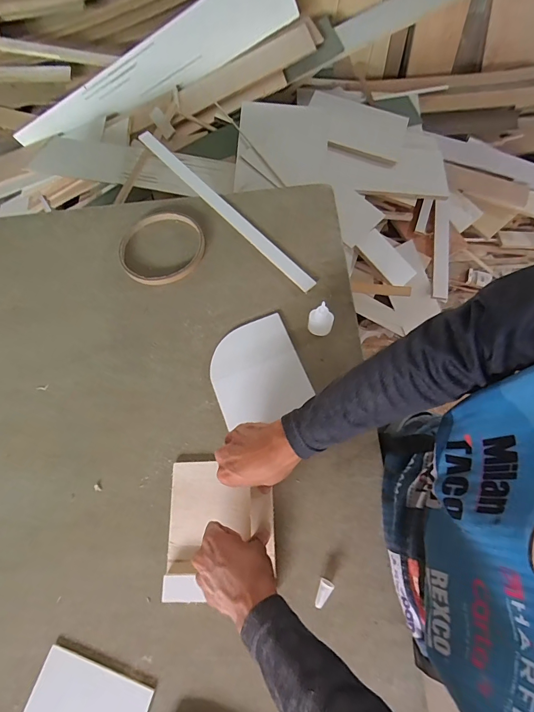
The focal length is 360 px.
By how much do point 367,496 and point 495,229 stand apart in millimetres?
1360

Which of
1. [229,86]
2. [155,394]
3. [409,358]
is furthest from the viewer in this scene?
[229,86]

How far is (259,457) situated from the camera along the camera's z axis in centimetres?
42.3

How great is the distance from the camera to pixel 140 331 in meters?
0.644

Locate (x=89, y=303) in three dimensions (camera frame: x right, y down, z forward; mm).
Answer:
(-327, -97, 665)

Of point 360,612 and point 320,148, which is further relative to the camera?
point 320,148

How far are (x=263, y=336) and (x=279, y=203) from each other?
0.976 ft

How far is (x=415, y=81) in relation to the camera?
152.0 cm

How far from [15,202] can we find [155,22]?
1.077m

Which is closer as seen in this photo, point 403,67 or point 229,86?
point 229,86

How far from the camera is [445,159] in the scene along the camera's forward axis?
1394 millimetres

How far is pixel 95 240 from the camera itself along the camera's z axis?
715mm

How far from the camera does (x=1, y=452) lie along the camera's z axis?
0.586m

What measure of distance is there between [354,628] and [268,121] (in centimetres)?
145.9

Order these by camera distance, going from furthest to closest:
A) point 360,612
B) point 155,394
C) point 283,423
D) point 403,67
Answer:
point 403,67 → point 155,394 → point 360,612 → point 283,423

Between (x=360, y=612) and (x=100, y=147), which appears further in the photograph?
(x=100, y=147)

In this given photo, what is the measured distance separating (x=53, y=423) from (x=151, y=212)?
44.8 centimetres

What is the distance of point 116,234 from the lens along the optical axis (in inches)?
28.53

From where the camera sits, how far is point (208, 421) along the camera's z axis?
57.8 cm

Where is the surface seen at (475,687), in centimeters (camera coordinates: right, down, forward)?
(16.8, 26.7, 29.0)

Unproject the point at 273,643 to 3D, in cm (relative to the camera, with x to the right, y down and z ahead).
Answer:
(0.6, 26.3, 33.0)

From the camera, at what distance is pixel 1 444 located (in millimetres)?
590

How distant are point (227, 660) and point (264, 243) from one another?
0.649m
